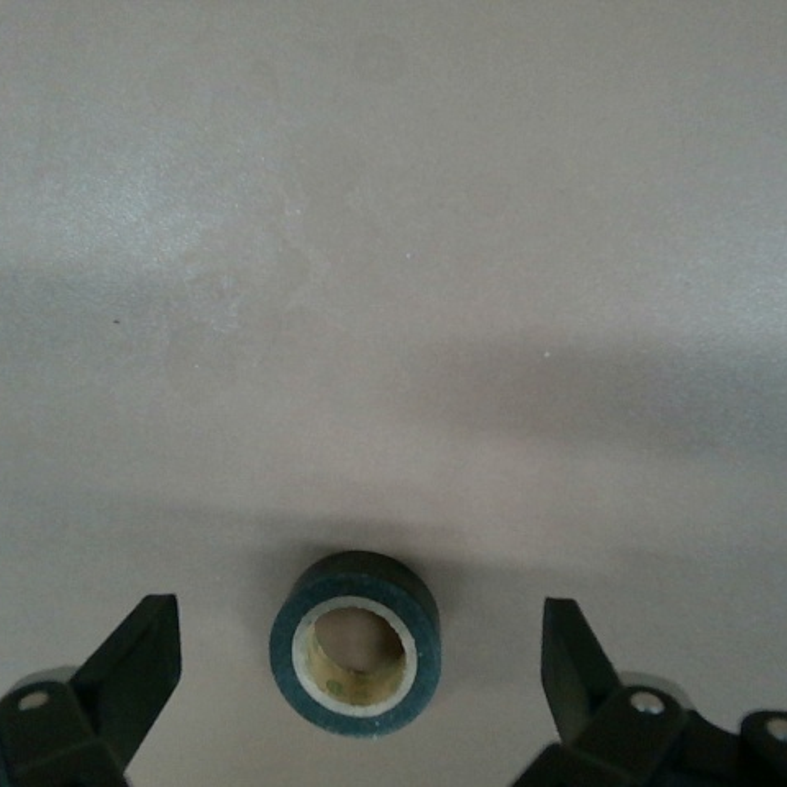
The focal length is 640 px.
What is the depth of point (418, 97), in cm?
18.3
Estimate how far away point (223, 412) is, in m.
0.200
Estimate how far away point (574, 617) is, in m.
0.139
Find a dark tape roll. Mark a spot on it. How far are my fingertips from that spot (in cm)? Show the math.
Where the fingertips would meet: at (360, 640), depth ≈ 16.4 cm
Dark tape roll: at (341, 700), depth ≈ 19.5 cm
Forward = object depth − fingertip depth = 19.5 − 16.4 = 3.1 cm
Right of the fingertips ≈ -0.8 cm
Down from the fingertips ≈ 3.0 cm
Distance = √(forward² + right² + down²) = √(3.1² + (-0.8)² + 3.0²) = 4.4 cm
